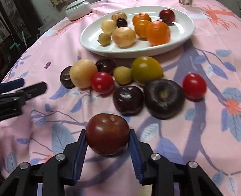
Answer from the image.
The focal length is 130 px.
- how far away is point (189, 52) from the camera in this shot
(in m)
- That's 0.18 m.
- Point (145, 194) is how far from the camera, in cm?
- I'd estimate 9 cm.
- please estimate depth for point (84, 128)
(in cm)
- Estimated at 15 cm.
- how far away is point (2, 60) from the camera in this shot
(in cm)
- Roughly 119 cm.
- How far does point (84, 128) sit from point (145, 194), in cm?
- That's roughly 10 cm.
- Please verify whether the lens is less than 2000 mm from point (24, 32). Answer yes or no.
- yes
